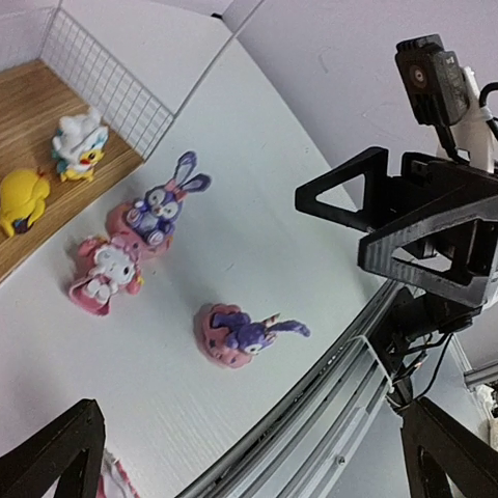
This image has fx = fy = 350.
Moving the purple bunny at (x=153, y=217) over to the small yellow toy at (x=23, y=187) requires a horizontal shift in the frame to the left.
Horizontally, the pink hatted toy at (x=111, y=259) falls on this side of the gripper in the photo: left
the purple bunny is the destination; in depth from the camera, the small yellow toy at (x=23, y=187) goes farther
